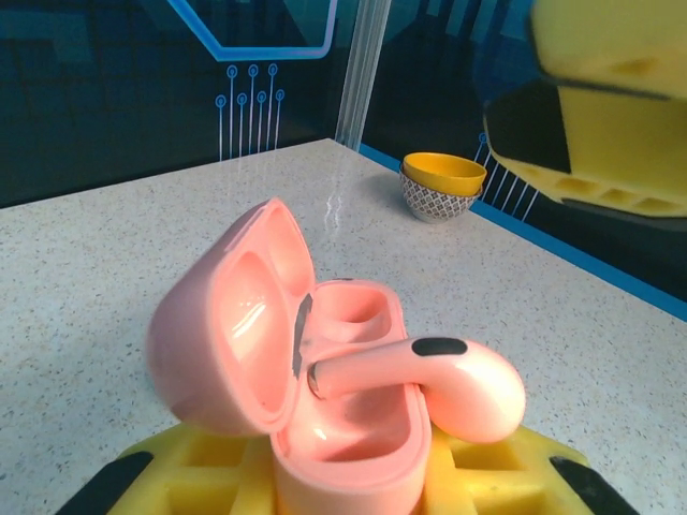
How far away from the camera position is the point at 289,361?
0.212 ft

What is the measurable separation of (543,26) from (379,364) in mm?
63

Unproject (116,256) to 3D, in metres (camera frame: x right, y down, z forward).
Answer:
(-0.226, 0.000, 0.414)

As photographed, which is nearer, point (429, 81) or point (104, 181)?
point (104, 181)

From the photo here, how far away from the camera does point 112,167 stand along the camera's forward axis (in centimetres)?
51.7

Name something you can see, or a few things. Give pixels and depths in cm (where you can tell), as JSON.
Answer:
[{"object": "salmon-pink plastic earbud", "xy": [456, 386], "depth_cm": 5.9}, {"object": "salmon-pink rounded plastic charging case", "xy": [231, 342]}]

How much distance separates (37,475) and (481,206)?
0.636 m

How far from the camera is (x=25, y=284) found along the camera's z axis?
36.4cm

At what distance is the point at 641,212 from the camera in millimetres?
120

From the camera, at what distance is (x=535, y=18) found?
72mm

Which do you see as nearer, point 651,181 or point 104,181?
point 651,181

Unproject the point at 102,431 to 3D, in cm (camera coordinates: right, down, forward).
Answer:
(-15.9, 11.6, 27.3)

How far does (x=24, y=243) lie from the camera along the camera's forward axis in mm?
407

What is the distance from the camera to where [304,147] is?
2.392ft

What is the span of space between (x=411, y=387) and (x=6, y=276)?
43.5 cm

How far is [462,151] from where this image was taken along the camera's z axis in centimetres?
69.4

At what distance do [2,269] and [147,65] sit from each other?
276mm
